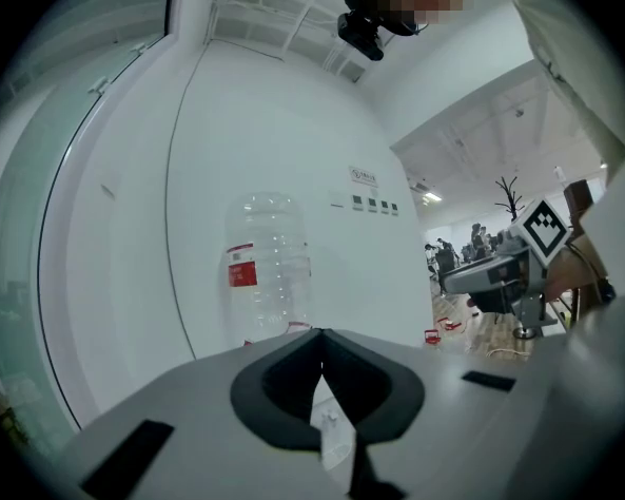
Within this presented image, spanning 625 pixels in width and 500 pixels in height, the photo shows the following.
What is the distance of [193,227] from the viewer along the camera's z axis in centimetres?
50.7

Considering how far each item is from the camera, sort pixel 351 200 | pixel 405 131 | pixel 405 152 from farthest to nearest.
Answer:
pixel 405 152, pixel 405 131, pixel 351 200

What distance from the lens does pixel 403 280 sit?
1.030m

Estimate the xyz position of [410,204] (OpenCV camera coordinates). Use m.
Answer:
(0.900, -0.426, 1.301)

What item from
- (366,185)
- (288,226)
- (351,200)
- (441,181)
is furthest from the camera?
(441,181)

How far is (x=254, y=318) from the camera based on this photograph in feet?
1.251

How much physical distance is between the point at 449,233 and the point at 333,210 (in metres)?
6.996

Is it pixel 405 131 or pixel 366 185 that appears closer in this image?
pixel 366 185

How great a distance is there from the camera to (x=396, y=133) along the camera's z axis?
127.5 cm

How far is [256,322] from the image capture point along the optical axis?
38.3 cm

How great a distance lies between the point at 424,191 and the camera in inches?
154.75

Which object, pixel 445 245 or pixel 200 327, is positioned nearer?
pixel 200 327

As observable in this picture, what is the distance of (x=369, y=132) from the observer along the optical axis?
1241mm

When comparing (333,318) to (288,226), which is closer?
(288,226)

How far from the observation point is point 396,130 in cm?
126.6

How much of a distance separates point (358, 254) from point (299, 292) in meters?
0.534

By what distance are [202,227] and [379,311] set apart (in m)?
0.987

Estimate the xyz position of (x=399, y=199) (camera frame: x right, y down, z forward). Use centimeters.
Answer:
(73.6, -42.6, 121.2)

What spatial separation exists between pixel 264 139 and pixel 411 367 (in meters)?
0.952

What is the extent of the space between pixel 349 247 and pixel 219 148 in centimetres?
80.3

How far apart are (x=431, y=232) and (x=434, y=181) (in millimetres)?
2480

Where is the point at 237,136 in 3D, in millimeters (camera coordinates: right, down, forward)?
(-366, -556, 645)

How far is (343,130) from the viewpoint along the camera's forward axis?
1047 mm
